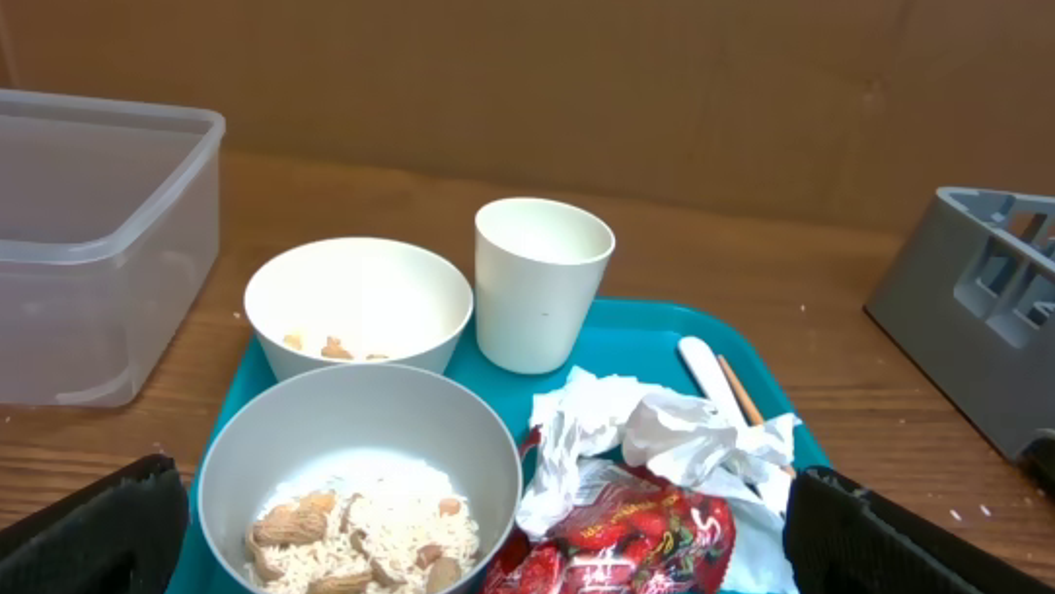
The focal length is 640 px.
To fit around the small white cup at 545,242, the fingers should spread 6.6 centimetres.
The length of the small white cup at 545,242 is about 10.2 centimetres.
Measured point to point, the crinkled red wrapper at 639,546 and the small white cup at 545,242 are 20.0 centimetres apart.
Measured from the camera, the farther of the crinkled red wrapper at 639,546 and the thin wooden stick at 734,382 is the thin wooden stick.
